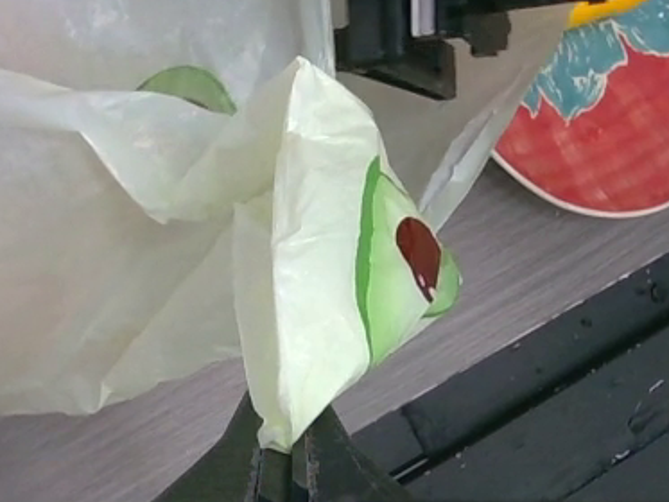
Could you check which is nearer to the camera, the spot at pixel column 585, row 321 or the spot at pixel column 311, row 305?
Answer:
spot at pixel column 311, row 305
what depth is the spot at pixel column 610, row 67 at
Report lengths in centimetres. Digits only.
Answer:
47.8
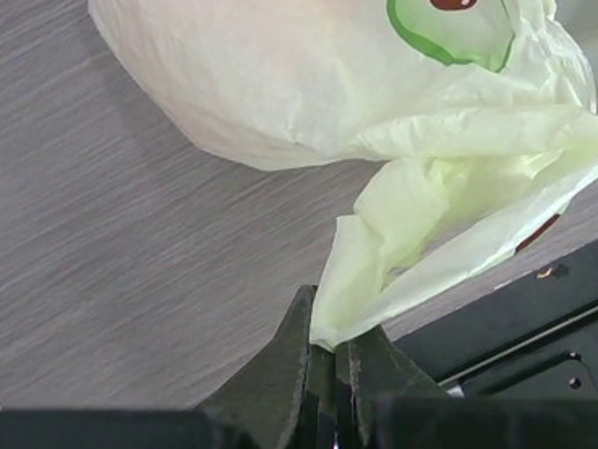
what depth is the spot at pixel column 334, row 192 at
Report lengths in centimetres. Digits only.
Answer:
37.1
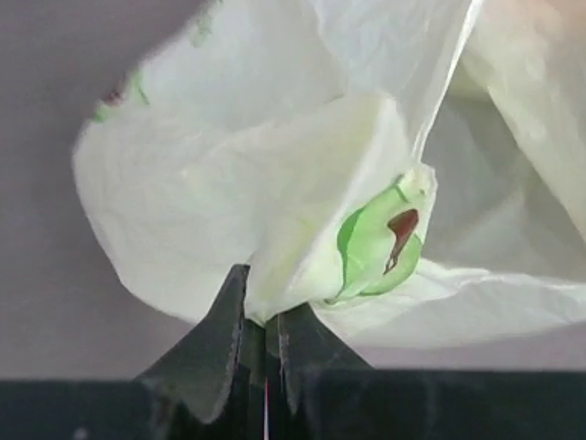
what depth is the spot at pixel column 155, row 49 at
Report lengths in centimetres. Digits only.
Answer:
46.8
